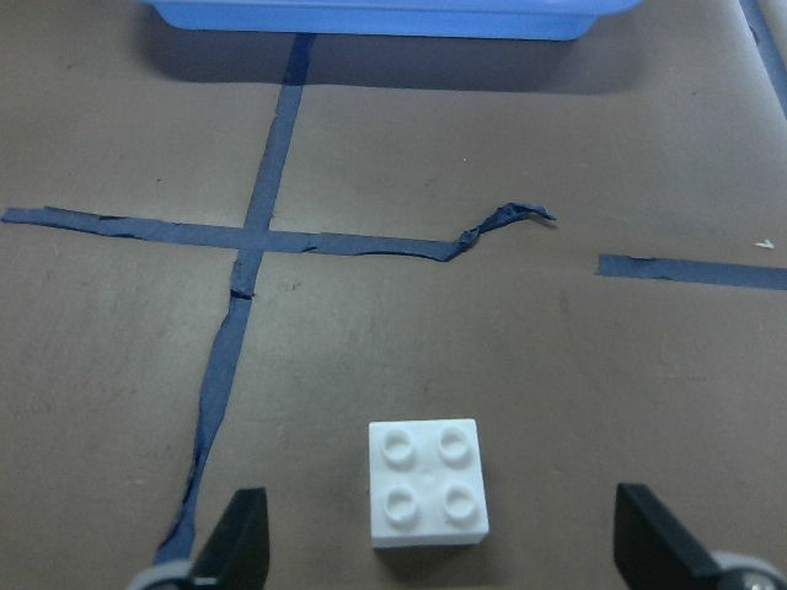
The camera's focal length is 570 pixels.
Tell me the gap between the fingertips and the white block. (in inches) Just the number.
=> 0.3
